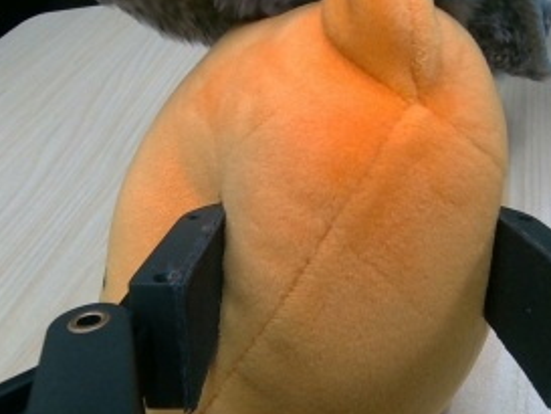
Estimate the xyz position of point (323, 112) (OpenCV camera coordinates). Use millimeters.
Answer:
(9, -17, 79)

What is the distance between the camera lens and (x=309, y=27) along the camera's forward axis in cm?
8.6

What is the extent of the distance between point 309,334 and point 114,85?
0.339 meters

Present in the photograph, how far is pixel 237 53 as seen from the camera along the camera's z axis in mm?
95

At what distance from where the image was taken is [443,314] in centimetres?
8.0

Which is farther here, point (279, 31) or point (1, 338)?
point (1, 338)

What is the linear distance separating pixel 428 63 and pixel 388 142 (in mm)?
16

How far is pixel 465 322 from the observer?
84 mm

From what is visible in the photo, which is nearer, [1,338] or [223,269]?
[223,269]

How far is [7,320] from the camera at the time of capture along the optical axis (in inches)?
8.70

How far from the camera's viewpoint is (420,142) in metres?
0.076

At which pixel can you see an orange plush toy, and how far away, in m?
(342,237), 0.076 m

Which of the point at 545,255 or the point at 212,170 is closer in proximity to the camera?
the point at 545,255

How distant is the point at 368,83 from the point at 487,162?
27 mm

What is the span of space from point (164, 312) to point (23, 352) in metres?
0.175

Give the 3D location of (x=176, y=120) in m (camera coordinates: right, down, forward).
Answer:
(-0.022, -0.020, 0.101)

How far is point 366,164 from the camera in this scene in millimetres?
75

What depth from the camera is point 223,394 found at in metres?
0.084
